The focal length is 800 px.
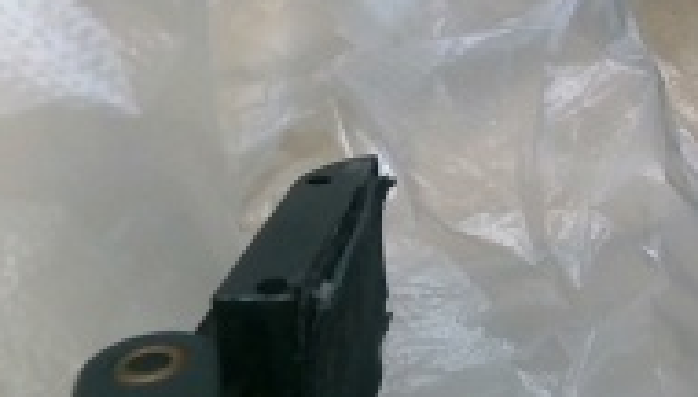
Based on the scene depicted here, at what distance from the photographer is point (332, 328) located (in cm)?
7.7

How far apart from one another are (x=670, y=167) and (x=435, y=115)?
0.199ft

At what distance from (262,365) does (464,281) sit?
107 mm

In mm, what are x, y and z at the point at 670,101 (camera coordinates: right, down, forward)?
(85, -26, 200)

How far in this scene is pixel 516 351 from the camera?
165mm

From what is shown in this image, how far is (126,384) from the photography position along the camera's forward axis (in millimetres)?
71

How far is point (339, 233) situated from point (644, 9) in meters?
0.172

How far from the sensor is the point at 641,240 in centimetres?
17.8

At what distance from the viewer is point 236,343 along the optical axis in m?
0.074

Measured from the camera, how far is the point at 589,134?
195 millimetres

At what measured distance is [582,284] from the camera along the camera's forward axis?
173 millimetres

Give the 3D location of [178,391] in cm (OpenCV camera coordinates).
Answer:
(-1.3, 1.5, 6.8)

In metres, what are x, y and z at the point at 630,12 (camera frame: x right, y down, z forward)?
(0.081, -0.054, 0.218)

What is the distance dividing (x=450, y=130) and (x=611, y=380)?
0.241 feet

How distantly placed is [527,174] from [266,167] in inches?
2.47

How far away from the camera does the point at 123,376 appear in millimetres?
71

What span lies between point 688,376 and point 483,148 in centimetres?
7.2

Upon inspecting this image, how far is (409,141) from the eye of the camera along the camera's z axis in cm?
19.8
